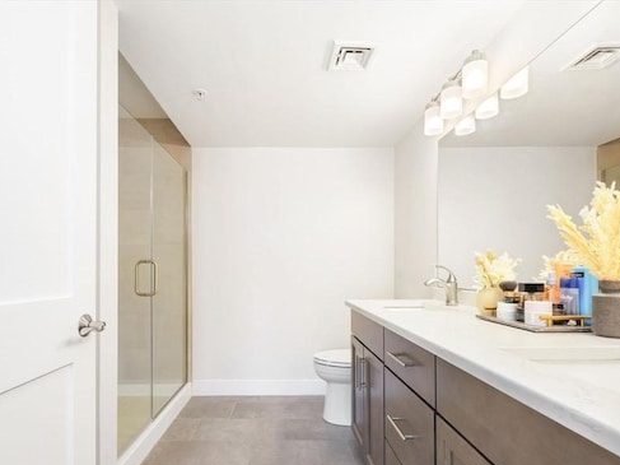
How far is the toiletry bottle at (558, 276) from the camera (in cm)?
140.6
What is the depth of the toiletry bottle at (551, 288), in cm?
141.9
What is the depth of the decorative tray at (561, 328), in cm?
124.8
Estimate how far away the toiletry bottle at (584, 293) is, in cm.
130.0
